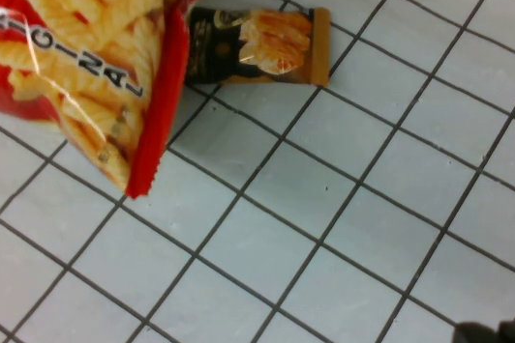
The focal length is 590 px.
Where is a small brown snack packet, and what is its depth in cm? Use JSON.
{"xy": [256, 45], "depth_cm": 31.3}
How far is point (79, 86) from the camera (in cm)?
19.6
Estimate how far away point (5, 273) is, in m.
0.287
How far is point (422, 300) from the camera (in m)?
0.279
